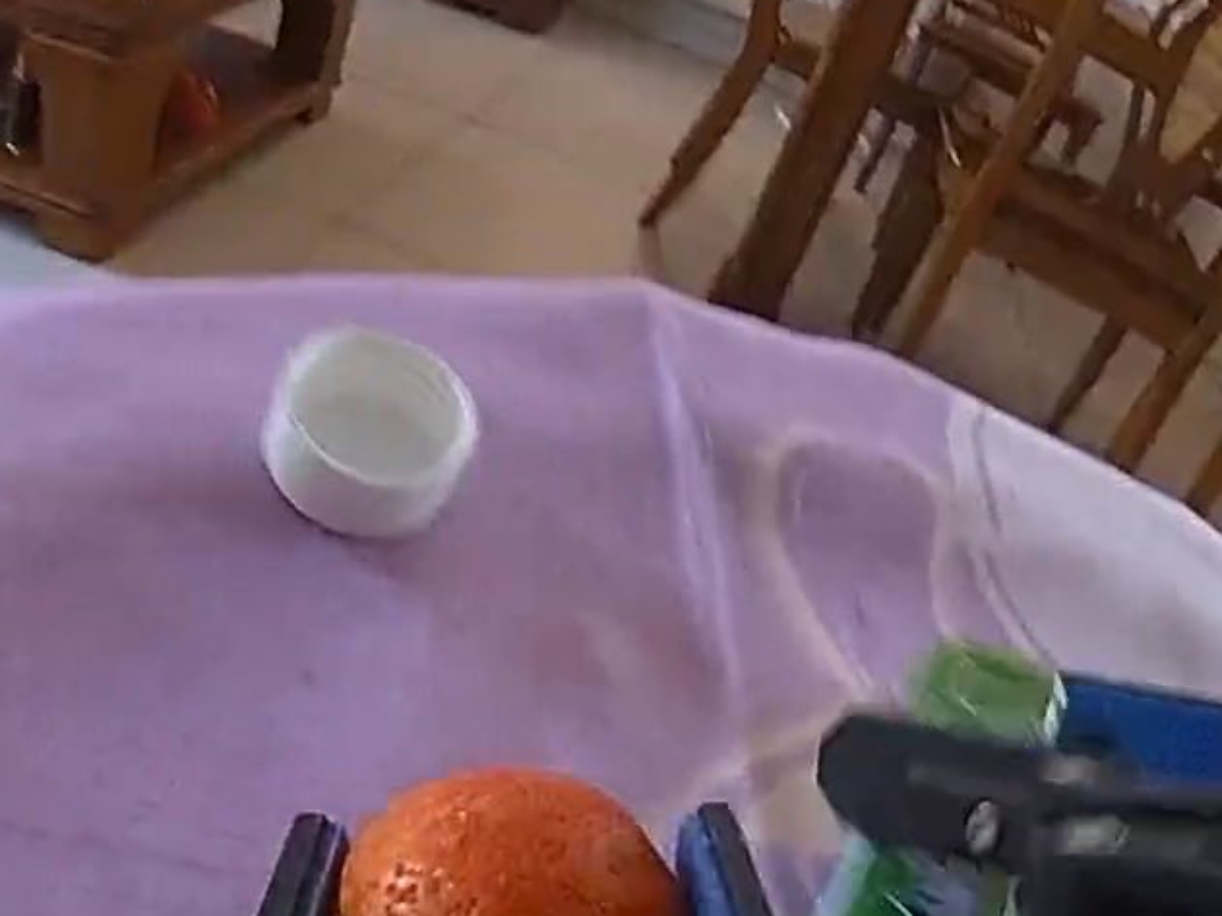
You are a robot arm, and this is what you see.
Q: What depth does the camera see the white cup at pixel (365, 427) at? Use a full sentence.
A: In this image, the depth of the white cup at pixel (365, 427) is roughly 209 millimeters.
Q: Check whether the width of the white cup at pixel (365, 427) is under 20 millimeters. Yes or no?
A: No.
